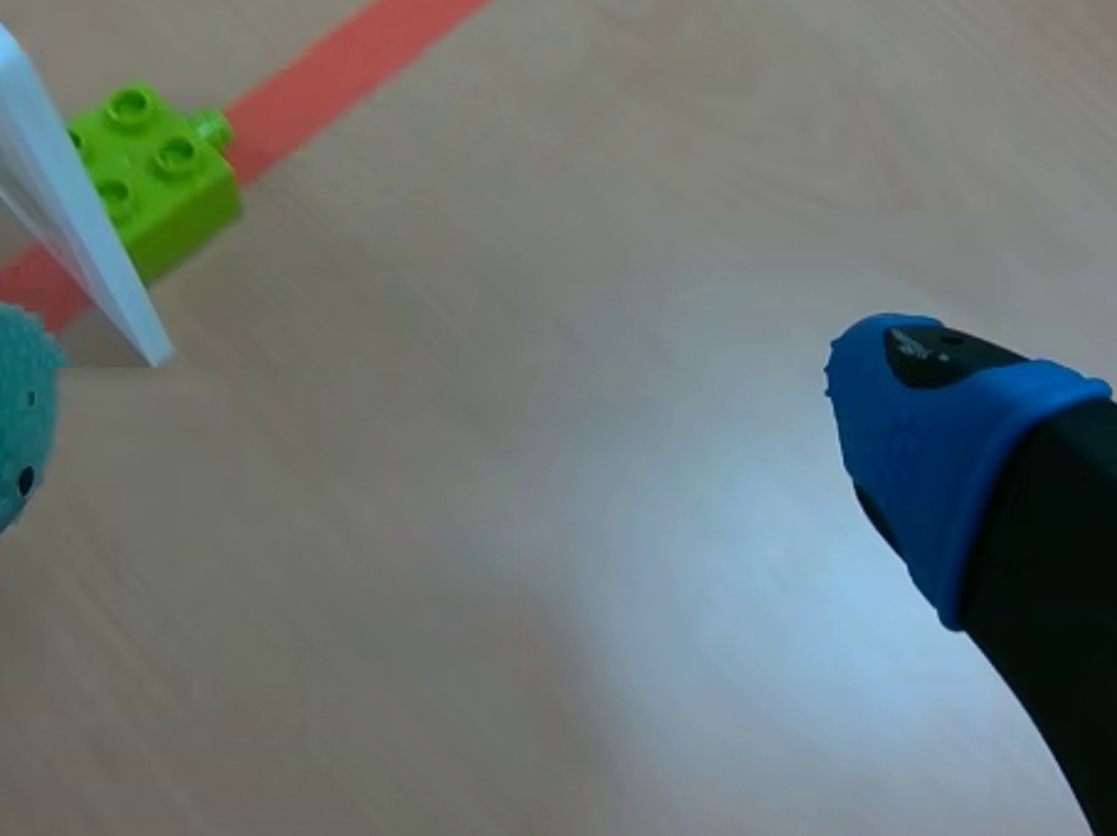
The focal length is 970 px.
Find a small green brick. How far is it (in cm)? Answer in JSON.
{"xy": [154, 168], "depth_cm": 20.4}
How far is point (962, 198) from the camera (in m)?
0.24
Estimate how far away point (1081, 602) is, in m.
0.08
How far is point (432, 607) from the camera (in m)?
0.19
